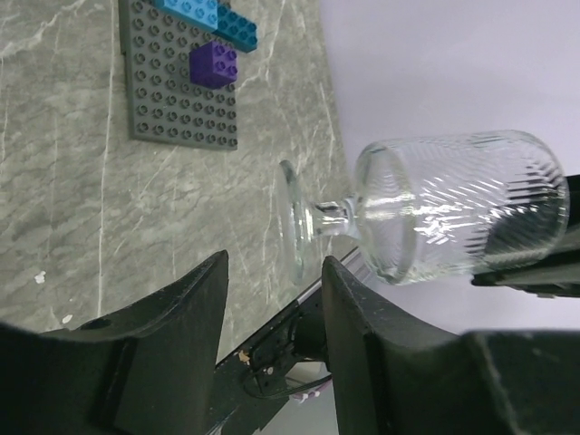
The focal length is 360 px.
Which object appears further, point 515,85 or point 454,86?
point 454,86

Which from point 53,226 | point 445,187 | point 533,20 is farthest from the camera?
point 533,20

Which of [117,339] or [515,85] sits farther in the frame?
[515,85]

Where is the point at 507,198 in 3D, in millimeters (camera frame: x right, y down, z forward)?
(88, -8, 141)

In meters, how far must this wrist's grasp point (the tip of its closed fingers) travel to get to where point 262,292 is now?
0.340

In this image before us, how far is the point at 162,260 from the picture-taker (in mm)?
362

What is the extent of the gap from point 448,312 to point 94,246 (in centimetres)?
62.8

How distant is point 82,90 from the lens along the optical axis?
12.02 inches

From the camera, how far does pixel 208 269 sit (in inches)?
4.75

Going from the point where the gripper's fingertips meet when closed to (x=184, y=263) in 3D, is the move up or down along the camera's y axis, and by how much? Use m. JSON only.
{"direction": "down", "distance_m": 0.029}

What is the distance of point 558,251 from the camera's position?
162mm

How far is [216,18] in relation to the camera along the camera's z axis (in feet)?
1.253

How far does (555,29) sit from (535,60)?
0.129ft

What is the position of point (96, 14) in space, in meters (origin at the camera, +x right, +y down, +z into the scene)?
(-0.173, -0.185, 0.315)

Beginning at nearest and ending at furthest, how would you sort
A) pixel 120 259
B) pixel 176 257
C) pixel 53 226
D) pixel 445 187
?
pixel 445 187, pixel 53 226, pixel 120 259, pixel 176 257

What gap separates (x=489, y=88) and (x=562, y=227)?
469 millimetres

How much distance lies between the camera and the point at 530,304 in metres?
0.589

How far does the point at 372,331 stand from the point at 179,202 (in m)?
0.338

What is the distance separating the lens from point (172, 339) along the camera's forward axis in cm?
8.0

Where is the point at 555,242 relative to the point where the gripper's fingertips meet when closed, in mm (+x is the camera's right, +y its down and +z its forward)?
(123, -8, 4)

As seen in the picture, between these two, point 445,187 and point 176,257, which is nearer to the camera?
point 445,187

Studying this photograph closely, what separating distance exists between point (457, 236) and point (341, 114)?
0.575 m

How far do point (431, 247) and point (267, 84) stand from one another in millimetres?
418

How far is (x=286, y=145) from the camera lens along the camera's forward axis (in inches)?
20.78

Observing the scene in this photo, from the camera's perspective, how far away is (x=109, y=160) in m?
0.322

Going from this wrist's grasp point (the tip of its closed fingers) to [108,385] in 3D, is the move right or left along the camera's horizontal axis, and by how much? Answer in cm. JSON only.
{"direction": "left", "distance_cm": 2.2}

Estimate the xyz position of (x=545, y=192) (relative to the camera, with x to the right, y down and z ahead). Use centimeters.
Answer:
(10.5, -1.1, 14.3)
